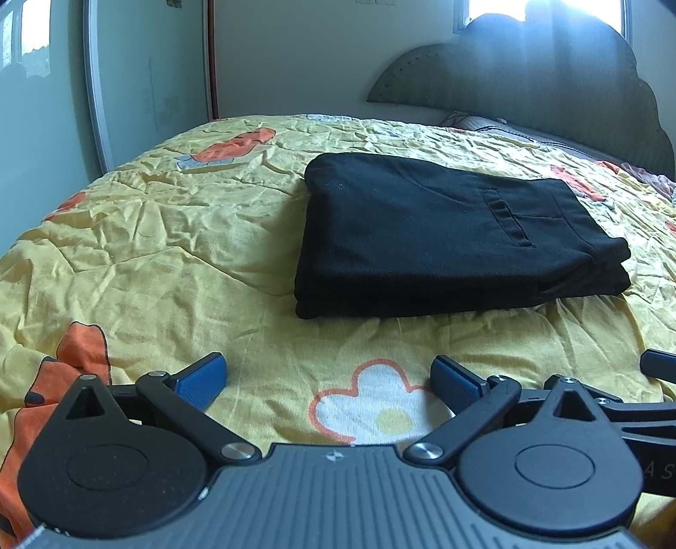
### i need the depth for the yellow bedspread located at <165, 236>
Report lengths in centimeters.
Approximately 23.9 cm

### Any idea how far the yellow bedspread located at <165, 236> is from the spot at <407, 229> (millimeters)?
Approximately 191 mm

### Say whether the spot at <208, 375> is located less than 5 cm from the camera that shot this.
No

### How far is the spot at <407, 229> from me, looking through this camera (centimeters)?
Approximately 20.6 cm

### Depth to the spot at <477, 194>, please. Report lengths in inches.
Approximately 10.5 in

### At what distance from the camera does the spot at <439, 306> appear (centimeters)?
Approximately 17.5 cm

